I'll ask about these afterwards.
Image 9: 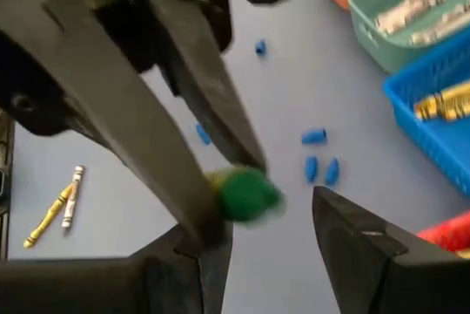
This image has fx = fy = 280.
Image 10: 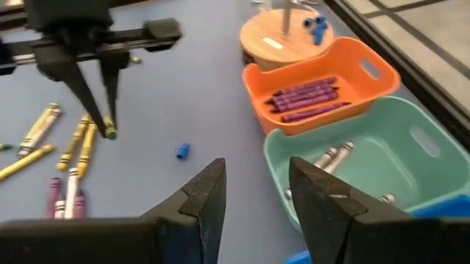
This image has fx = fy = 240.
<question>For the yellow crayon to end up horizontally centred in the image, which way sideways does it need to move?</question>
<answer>Right.</answer>
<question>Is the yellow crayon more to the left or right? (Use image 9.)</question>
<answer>Left.</answer>
